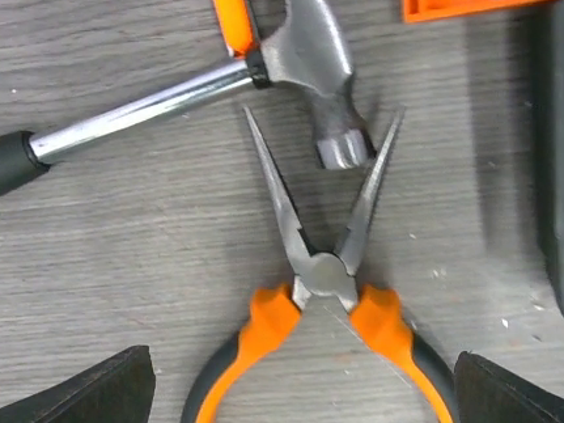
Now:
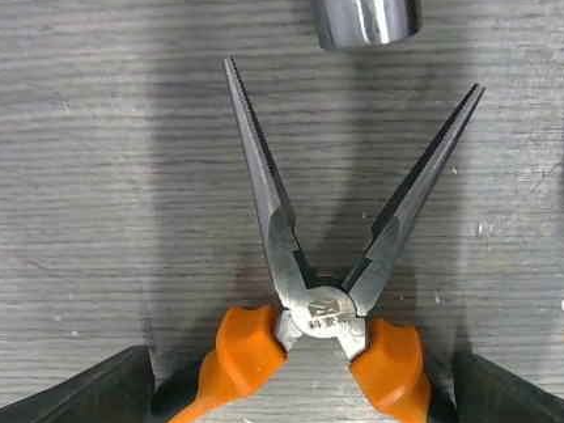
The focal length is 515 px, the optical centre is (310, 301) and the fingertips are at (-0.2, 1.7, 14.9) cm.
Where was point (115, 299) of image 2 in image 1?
[189, 342]
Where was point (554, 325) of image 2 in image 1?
[500, 339]
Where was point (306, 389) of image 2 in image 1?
[327, 403]
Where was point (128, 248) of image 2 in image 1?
[199, 304]
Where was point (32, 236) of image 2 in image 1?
[134, 301]
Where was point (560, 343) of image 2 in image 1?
[509, 352]
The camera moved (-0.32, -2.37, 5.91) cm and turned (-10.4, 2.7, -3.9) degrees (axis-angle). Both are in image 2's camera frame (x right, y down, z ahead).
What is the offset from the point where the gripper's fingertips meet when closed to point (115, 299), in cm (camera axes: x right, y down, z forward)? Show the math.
Match in image 1: (189, 342)
Lens distortion: small
Without the rotation = (189, 342) rotated by (10.4, -2.7, 3.9) degrees = (163, 239)
Disparity in y = 239 - 299 = -60 px
Pixels from centre = 239 - 301 = -62 px
Depth = (focal length * move down - pixels from centre * move ahead) / disparity = (515 * (-2.37) - (-62) * 5.91) / (-60) = (-1220.55 - (-366.42)) / (-60) = -854.13 / (-60) = 14.2 cm
Right of the camera = (x - centre x) * depth / focal length = (115 - 310) * 14.2 / 515 = -5.4 cm
Down from the camera = (y - centre y) * depth / focal length = (299 - 301) * 14.2 / 515 = -0.1 cm
From the fingertips = (right, down, depth) - fingertips = (-5.4, -0.1, 14.2) - (-0.2, 1.7, 14.9) = (-5.2, -1.8, -0.7) cm
Between the fingers? no
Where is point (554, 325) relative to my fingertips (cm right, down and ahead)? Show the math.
Match in image 1: (500, 339)
Lens distortion: small
Without the rotation = (500, 339) rotated by (10.4, -2.7, 3.9) degrees = (473, 257)
Disparity in x = 473 - 554 = -81 px
Pixels from centre = 473 - 310 = 163 px
Depth = (focal length * move right - pixels from centre * move ahead) / disparity = (515 * (-0.32) - 163 * 5.91) / (-81) = (-164.8 - 963.33) / (-81) = -1128.13 / (-81) = 13.9 cm
Right of the camera = (x - centre x) * depth / focal length = (554 - 310) * 13.9 / 515 = 6.6 cm
Down from the camera = (y - centre y) * depth / focal length = (325 - 301) * 13.9 / 515 = 0.6 cm
From the fingertips = (right, down, depth) - fingertips = (6.6, 0.6, 13.9) - (-0.2, 1.7, 14.9) = (6.8, -1.1, -1.0) cm
Between the fingers? no
